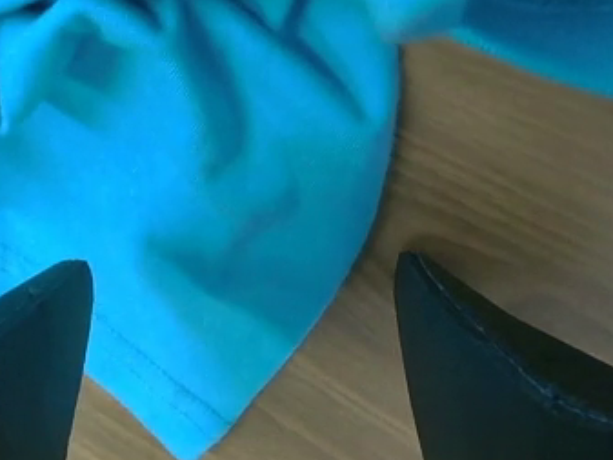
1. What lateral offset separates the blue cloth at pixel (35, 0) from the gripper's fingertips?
0.033 metres to the left.
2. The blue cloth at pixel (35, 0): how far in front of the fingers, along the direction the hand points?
About 0.018 metres, forward only.
